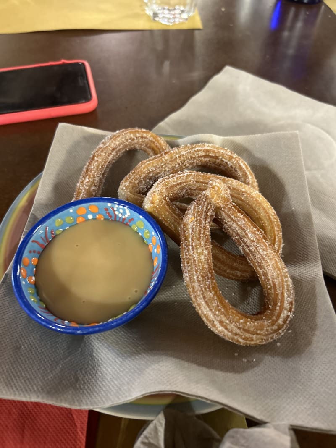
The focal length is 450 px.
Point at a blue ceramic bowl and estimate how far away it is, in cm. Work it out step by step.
Location: (72, 219)
Endpoints: (14, 290), (157, 224)
Span in pixels = √((157 − 14)² + (290 − 224)²) = 157 px
Physical span ≈ 9.5 cm
Depth = focal length × physical span ÷ span in pixels = 450 × 9.5 ÷ 157 = 27.2 cm
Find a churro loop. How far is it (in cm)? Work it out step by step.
Location: (254, 255)
Endpoints: (199, 195), (265, 343)
Span in pixels = √((265 − 199)² + (343 − 195)²) = 162 px
Physical span ≈ 9.5 cm
Depth = focal length × physical span ÷ span in pixels = 450 × 9.5 ÷ 162 = 26.4 cm
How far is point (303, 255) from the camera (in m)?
0.286
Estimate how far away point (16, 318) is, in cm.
26.2
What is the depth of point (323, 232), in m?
0.304
